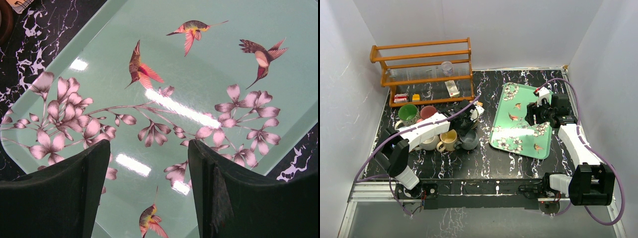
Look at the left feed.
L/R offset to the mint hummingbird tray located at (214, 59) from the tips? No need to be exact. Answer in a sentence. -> The left/right gap between the gripper fingers and the mint hummingbird tray located at (214, 59) measures 8 centimeters right.
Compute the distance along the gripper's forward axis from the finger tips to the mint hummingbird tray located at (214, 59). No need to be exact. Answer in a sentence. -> The approach-axis offset between the TCP and the mint hummingbird tray located at (214, 59) is 15 centimeters.
